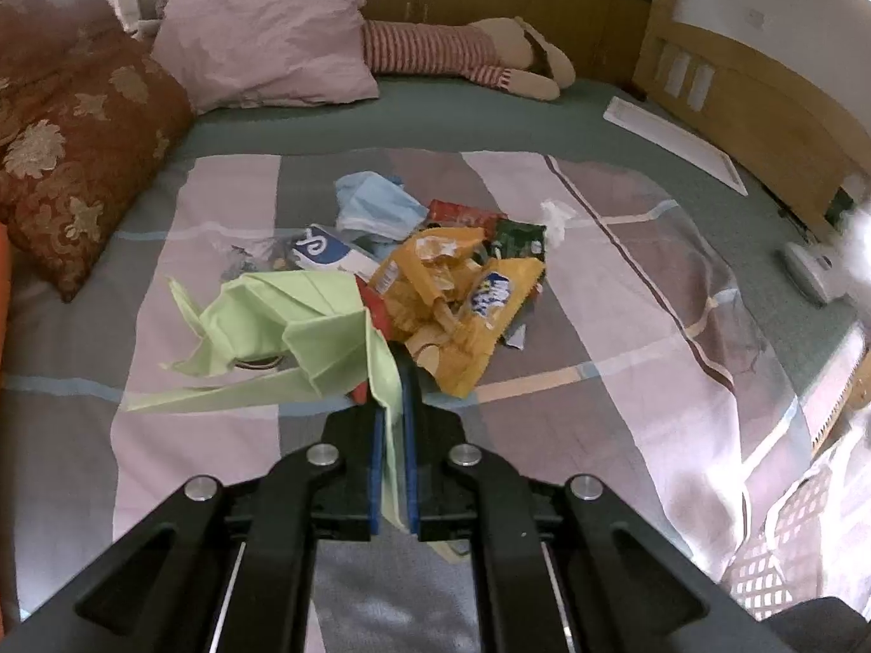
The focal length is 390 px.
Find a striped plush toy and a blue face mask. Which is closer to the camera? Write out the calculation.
Striped plush toy: at (503, 53), depth ≈ 91.0 cm
Blue face mask: at (373, 204), depth ≈ 34.1 cm
Depths: 34.1 < 91.0
Answer: blue face mask
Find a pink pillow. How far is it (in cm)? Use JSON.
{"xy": [281, 41], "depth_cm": 66.1}
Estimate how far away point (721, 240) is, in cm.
52.5
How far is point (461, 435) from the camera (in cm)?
8.9
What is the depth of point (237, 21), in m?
0.644
